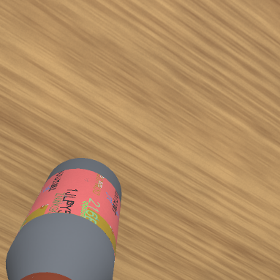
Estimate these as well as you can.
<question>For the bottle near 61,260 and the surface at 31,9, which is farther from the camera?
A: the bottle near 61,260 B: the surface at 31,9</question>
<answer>B: the surface at 31,9</answer>
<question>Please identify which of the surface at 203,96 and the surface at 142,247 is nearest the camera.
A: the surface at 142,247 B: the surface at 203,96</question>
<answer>B: the surface at 203,96</answer>
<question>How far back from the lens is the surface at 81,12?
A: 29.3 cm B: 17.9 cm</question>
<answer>B: 17.9 cm</answer>
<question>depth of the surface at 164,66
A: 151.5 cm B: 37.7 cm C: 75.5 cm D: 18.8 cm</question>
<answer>D: 18.8 cm</answer>
